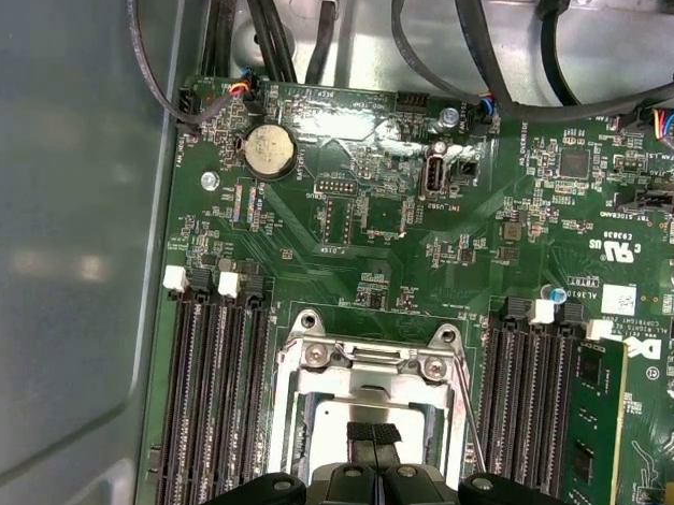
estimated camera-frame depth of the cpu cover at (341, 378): 16cm.
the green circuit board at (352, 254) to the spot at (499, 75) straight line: 8cm.
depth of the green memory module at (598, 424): 14cm.
